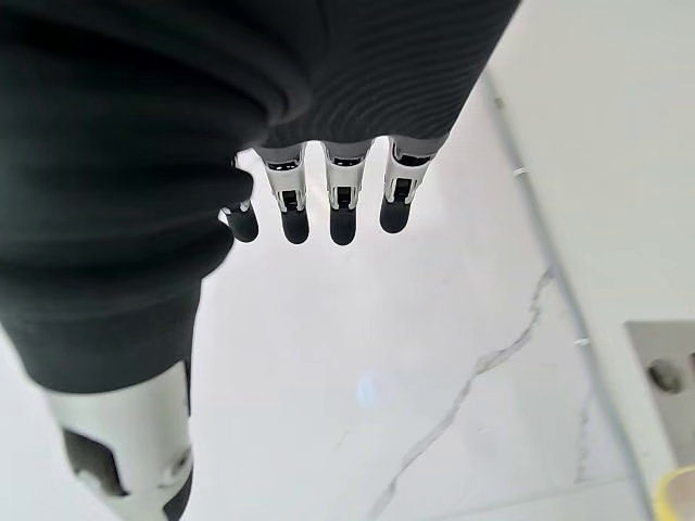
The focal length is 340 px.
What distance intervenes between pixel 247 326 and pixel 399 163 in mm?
428

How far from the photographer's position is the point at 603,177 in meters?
0.30

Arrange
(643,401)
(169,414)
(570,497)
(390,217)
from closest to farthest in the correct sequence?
(169,414), (390,217), (643,401), (570,497)

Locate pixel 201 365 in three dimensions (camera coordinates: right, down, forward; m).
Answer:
(-0.203, 0.136, 0.535)

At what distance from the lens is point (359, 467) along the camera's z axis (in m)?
0.48

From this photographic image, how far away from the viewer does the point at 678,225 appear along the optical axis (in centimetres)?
23.1

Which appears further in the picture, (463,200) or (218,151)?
(463,200)

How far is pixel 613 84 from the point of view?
10.11 inches

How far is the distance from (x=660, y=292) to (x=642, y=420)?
164 mm

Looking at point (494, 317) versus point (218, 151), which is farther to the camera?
point (494, 317)

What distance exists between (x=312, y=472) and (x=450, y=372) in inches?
9.49

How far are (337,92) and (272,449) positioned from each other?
1.735ft

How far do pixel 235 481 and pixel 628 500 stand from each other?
506 mm

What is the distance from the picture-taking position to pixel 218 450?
1.701 feet

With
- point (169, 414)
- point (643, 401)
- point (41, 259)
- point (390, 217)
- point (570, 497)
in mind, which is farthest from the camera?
point (570, 497)

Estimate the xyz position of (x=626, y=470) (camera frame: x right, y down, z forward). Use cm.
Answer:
(34.5, 22.6, 39.9)

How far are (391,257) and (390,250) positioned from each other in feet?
0.04

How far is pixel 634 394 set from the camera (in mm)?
341

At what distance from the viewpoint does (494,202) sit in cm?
44.8

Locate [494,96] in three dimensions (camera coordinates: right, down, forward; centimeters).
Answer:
(21.3, -23.9, 45.0)

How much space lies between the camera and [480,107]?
0.46m

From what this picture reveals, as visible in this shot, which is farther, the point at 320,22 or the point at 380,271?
the point at 380,271

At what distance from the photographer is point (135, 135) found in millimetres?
46
